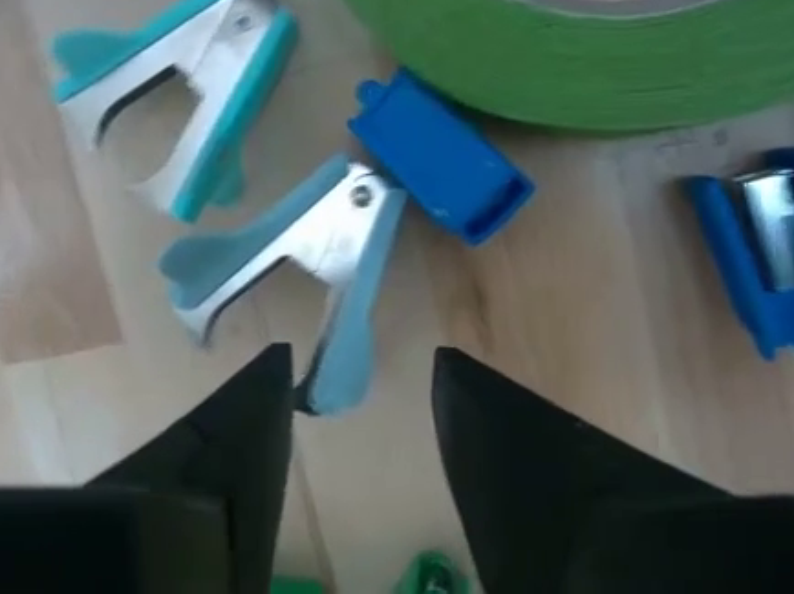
estimated depth of the blue block at (439,159) = 11.2 centimetres
the small blue stapler at (793,247) lateral displacement = right by 7.6 centimetres
required lateral move for the blue block at (439,159) = right
